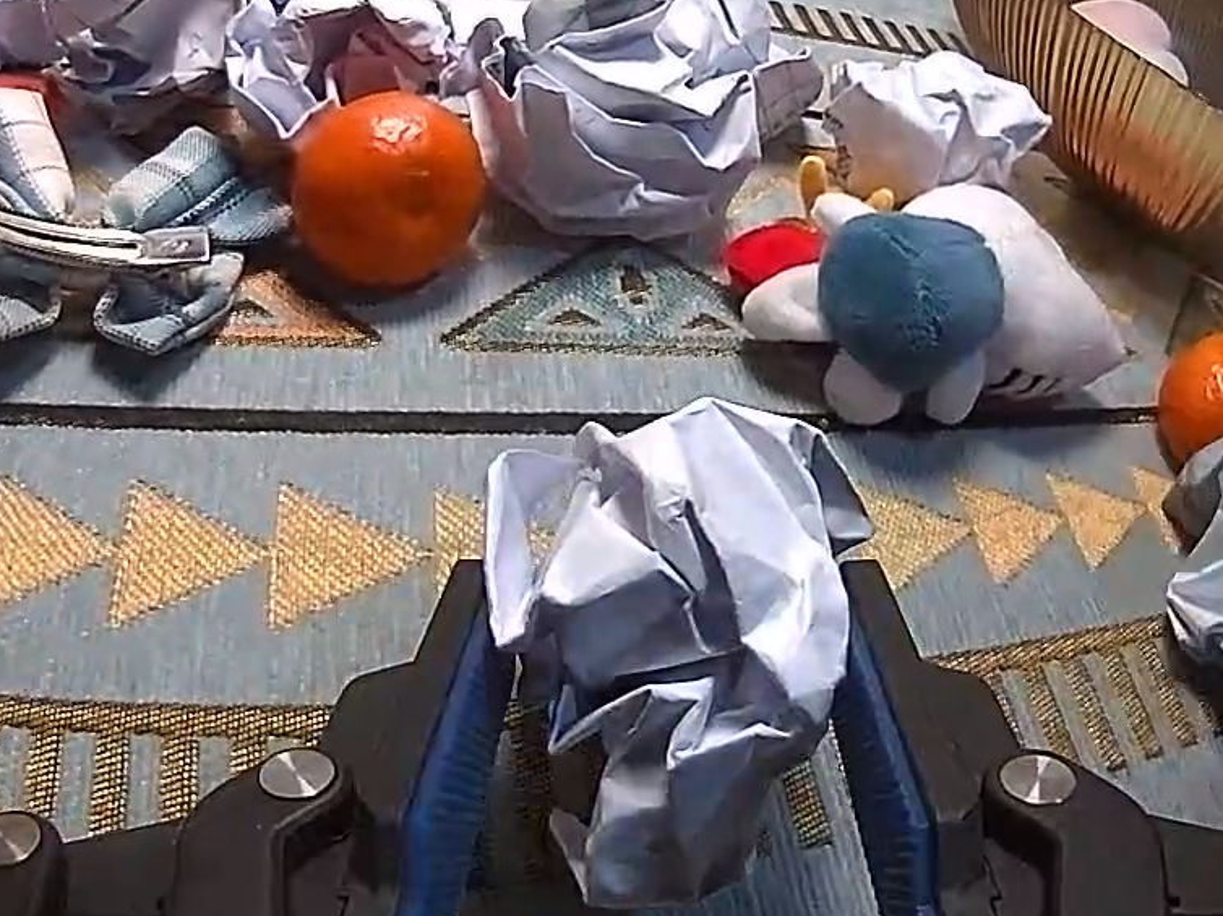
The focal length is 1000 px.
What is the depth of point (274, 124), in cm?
19.4
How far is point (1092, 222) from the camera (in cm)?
31.2
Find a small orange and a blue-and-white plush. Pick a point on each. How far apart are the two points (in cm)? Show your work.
Small orange: at (391, 175), depth ≈ 18.8 cm
Blue-and-white plush: at (951, 299), depth ≈ 19.1 cm
Offset across the image ≈ 11.2 cm
Depth offset = 19.1 - 18.8 = 0.3 cm
Distance = √(offset across the image² + depth offset²) = √(11.2² + 0.3²) = 11.2 cm
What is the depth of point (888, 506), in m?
0.20
